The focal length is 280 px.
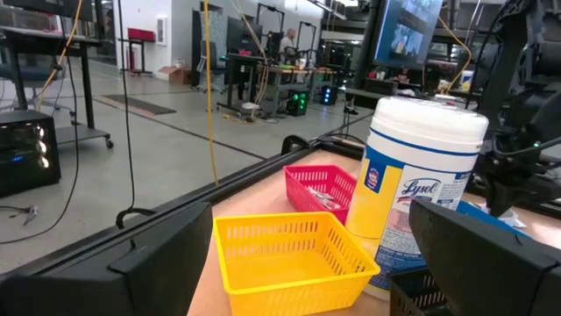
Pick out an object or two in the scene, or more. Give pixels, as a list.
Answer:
- yellow plastic mesh tray (289,250)

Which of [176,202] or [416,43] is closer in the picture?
[176,202]

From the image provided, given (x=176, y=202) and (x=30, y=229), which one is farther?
(x=30, y=229)

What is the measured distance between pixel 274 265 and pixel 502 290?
296 mm

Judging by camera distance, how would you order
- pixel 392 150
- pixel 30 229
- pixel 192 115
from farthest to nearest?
pixel 192 115
pixel 30 229
pixel 392 150

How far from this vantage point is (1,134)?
58.94 inches

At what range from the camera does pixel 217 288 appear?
0.987 ft

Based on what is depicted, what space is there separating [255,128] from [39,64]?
6.233 feet

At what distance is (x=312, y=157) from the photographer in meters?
0.739

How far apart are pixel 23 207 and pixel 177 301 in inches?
77.32

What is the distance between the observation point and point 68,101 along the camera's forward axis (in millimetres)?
3041

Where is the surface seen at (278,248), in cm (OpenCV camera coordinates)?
(-0.6, 10.7, 34.8)

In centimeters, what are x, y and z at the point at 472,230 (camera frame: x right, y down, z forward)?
(5.1, 1.9, 7.6)

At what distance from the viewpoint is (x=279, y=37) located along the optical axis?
394.8 cm

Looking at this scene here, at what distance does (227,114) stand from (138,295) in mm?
3677

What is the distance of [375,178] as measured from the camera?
0.271m

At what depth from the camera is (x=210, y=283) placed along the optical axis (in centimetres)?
30.4

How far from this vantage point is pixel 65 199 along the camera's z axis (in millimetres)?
1605
